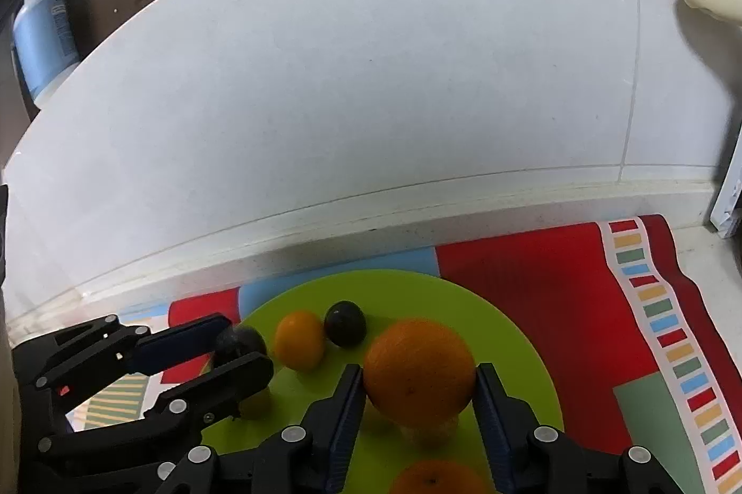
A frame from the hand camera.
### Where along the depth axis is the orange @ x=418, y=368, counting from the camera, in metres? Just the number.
0.100

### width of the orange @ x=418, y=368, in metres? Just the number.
0.038

